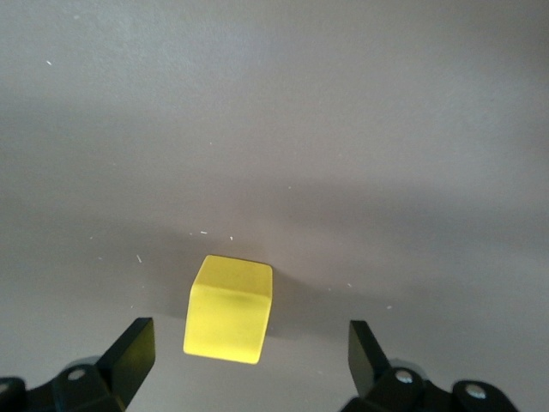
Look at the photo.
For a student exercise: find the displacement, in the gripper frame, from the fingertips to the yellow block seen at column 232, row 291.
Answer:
16 millimetres to the left, 3 millimetres up, 42 millimetres forward
